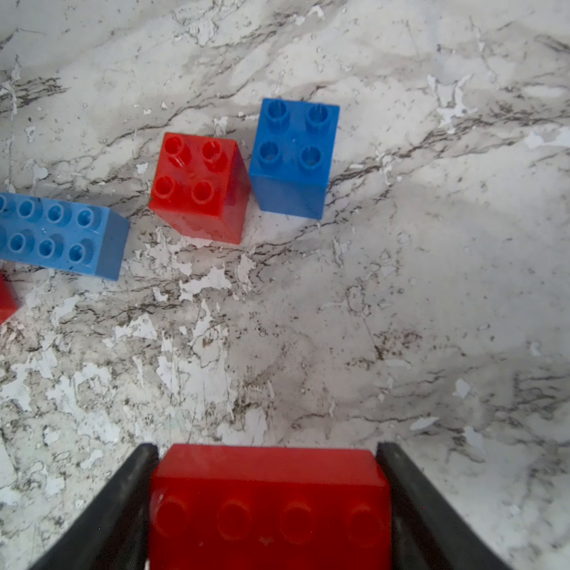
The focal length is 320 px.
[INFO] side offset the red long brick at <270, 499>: right 2 millimeters
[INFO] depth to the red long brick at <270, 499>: 66 millimeters
